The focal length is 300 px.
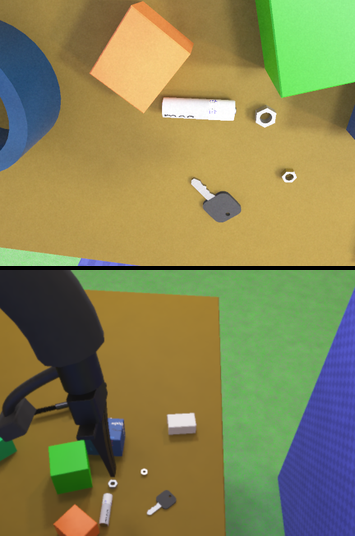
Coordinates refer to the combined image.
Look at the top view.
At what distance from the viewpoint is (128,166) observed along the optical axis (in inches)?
9.84

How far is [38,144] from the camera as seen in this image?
0.25 m

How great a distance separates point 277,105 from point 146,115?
95mm

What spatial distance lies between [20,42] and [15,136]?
0.06 meters

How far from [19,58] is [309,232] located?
26.5cm

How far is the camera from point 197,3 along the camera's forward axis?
0.19 m

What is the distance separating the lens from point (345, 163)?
227 mm

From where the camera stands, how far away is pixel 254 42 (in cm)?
19.5

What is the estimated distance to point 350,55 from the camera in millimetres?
140

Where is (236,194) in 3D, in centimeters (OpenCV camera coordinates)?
(5.0, 5.2, 25.1)

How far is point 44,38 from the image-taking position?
0.21m

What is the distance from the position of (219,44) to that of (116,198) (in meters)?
0.16

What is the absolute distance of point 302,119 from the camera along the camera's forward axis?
0.706 feet

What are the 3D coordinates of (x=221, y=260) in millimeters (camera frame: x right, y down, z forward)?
(43, 126, 289)

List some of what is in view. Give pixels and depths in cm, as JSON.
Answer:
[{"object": "nut", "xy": [268, 120], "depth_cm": 21.4}, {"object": "battery", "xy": [198, 109], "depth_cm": 20.5}, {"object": "block", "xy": [142, 56], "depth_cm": 17.4}, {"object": "key", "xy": [217, 203], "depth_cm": 25.3}, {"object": "cube", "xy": [324, 29], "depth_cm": 13.6}]
